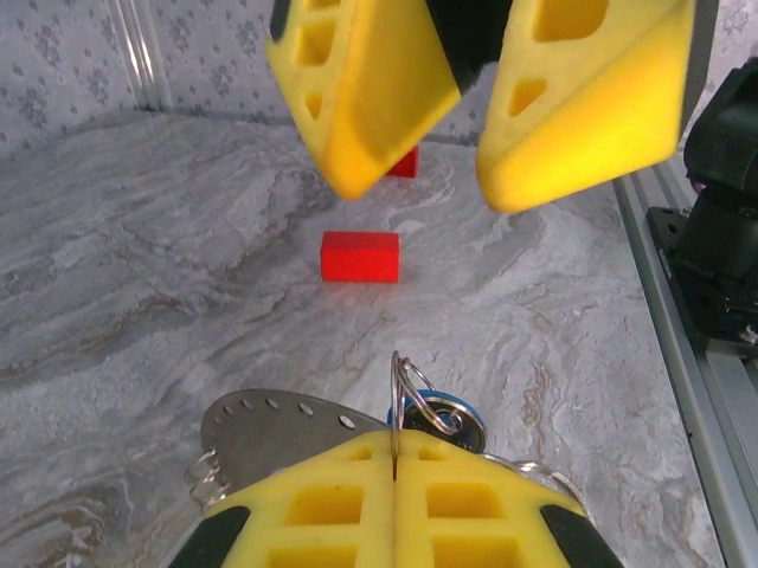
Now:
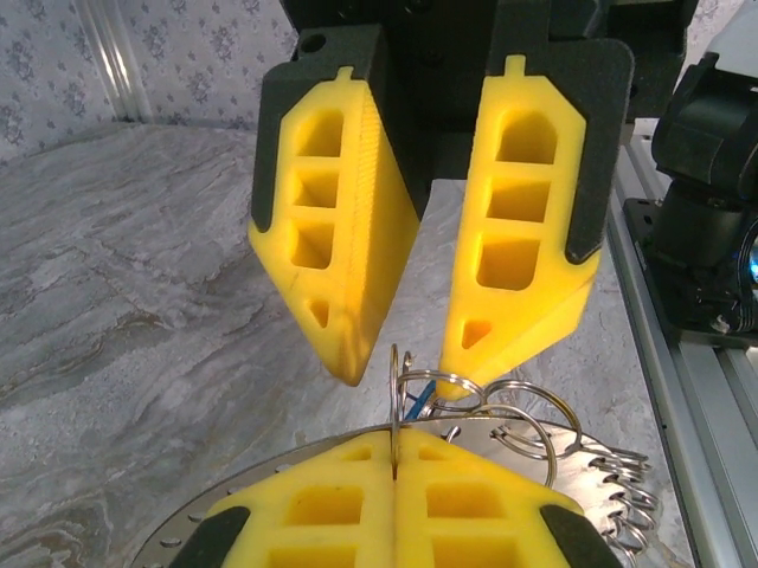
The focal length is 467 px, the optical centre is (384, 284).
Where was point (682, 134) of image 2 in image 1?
[718, 140]
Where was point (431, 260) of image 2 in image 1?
[454, 259]
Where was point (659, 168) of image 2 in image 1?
[689, 175]
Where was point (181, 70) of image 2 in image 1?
[205, 62]
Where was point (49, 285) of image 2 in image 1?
[70, 266]
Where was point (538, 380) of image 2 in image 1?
[563, 381]
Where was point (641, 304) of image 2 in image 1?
[666, 311]
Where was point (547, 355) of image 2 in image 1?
[572, 356]
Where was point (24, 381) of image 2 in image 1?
[45, 358]
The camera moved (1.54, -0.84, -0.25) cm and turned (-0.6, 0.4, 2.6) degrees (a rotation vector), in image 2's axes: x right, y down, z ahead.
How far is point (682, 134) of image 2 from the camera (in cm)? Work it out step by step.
In image 1: (718, 140)
Lens distortion: small
With the camera's turn undone = (718, 140) rotated by (0.6, -0.4, -2.6) degrees = (707, 120)
Parallax in x = 707 − 682 = 25 px
Pixels from centre = 707 − 384 = 323 px
Depth = (focal length × move right − pixels from centre × move ahead) / parallax = (467 × 1.54 − 323 × (-0.25)) / 25 = (719.18 − (-80.75)) / 25 = 799.93 / 25 = 32.0 cm
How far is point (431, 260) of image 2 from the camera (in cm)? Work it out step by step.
In image 1: (454, 259)
Lens distortion: small
With the camera's turn undone = (454, 259) rotated by (0.6, -0.4, -2.6) degrees = (449, 251)
Parallax in x = 449 − 431 = 18 px
Pixels from centre = 449 − 384 = 65 px
Depth = (focal length × move right − pixels from centre × move ahead) / parallax = (467 × 1.54 − 65 × (-0.25)) / 18 = (719.18 − (-16.25)) / 18 = 735.43 / 18 = 40.9 cm
